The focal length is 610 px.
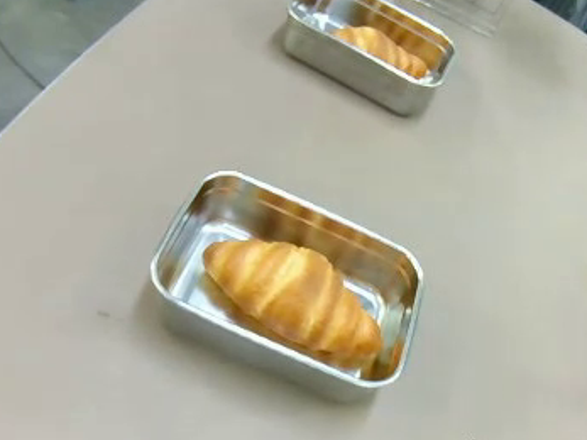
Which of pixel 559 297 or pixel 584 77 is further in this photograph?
pixel 584 77

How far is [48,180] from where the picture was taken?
48.3 centimetres

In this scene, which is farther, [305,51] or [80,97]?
[305,51]

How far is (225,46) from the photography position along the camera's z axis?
656mm

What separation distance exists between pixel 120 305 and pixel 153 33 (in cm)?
33.6

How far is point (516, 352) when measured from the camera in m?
0.52

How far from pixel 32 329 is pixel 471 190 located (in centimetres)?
44.9

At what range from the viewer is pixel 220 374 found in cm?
42.4

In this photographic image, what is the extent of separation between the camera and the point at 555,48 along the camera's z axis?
0.93 meters

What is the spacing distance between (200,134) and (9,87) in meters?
1.41

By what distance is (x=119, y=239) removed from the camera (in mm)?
468

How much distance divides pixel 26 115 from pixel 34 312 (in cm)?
20.3

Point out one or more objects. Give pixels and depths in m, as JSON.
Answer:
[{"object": "tabletop", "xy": [51, 437], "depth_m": 0.360}]

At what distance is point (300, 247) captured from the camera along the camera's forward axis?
0.46 metres

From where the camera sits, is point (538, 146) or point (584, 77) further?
point (584, 77)

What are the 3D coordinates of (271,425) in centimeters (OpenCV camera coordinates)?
(-1.5, 14.3, 41.2)

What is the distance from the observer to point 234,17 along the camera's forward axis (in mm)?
695

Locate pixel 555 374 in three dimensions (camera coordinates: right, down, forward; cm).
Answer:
(24.2, 13.7, 51.6)
